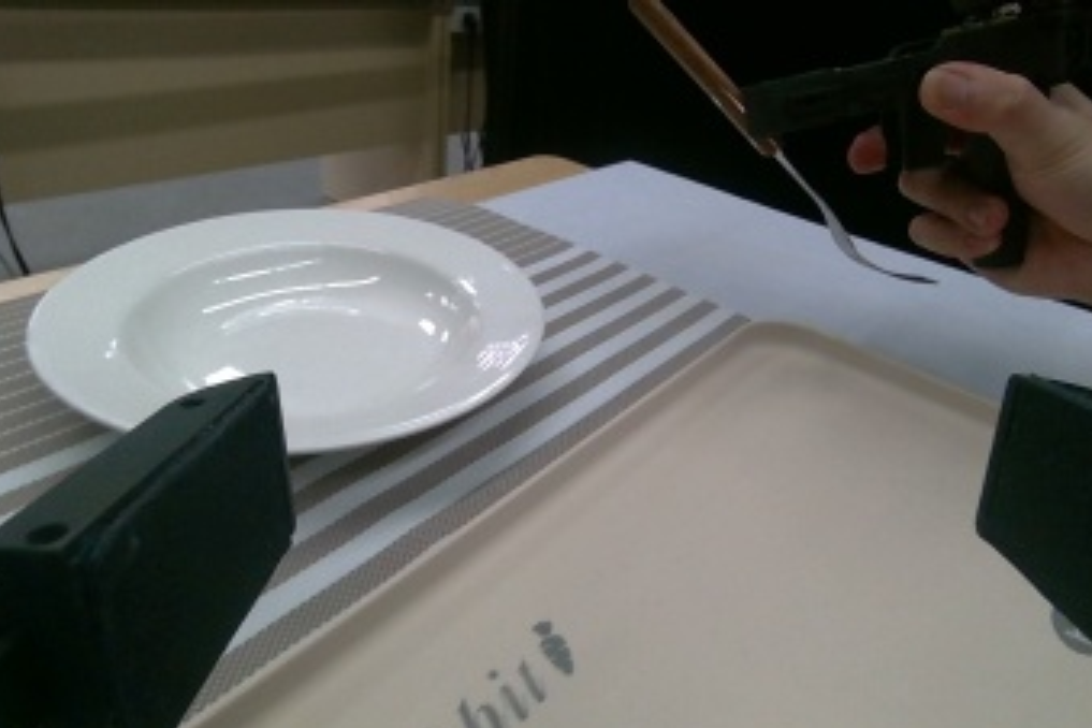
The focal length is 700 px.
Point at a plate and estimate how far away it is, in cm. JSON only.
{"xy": [359, 301], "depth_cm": 37.3}
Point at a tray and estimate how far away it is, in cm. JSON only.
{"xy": [729, 603], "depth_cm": 24.0}
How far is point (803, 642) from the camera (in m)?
0.231
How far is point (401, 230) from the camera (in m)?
0.394
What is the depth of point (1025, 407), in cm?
9.0
